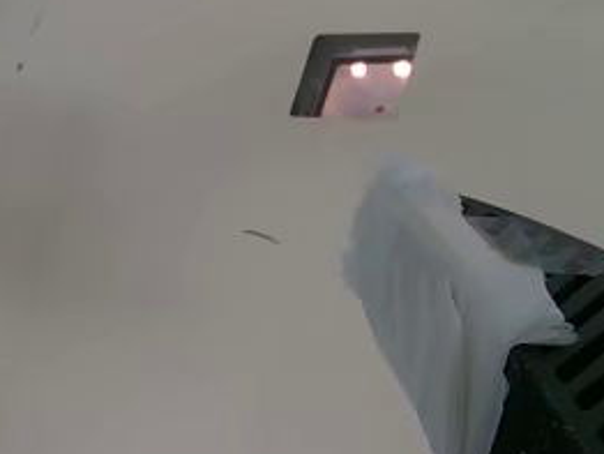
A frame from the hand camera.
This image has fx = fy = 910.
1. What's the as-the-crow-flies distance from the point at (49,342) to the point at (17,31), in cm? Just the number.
25.3
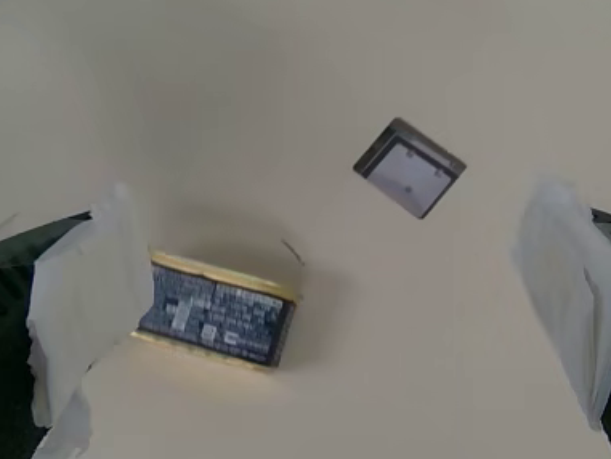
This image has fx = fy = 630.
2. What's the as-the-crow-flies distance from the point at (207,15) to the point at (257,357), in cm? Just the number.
26.9
